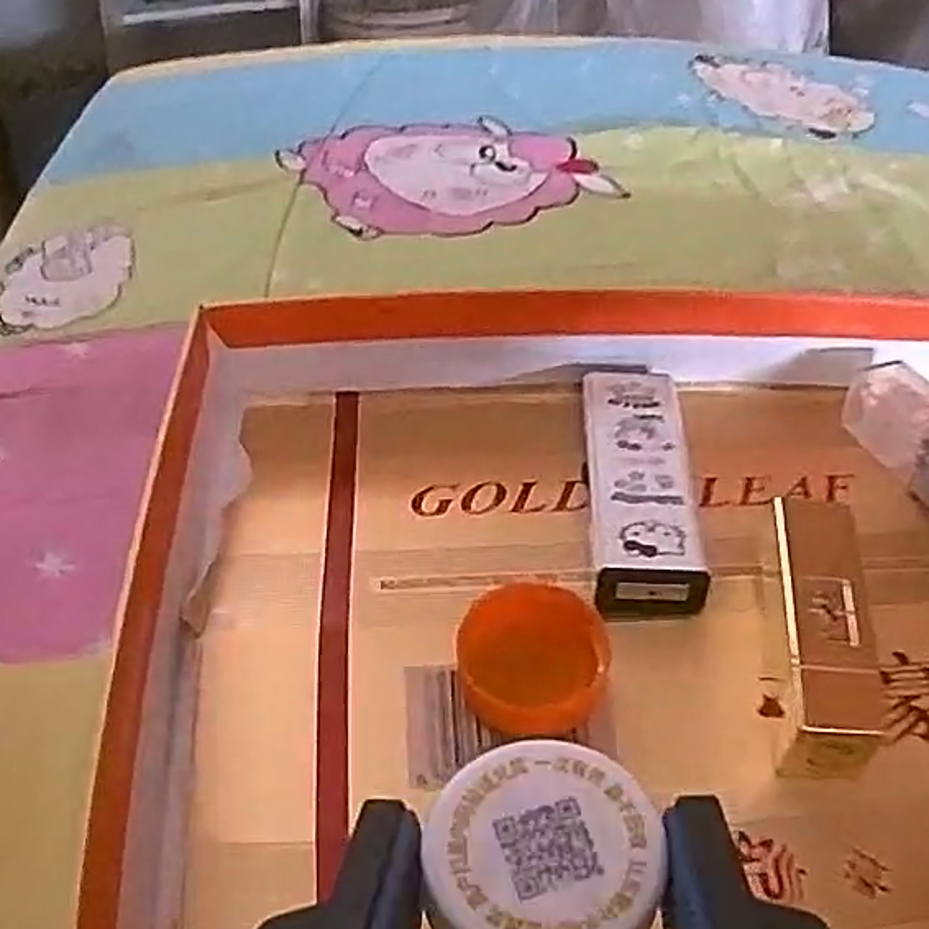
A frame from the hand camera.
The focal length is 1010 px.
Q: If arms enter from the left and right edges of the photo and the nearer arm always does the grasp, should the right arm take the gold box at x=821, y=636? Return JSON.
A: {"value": "yes"}
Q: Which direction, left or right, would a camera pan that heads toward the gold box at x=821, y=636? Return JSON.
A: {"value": "right"}
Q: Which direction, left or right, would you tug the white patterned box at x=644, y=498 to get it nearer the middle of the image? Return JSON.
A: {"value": "left"}
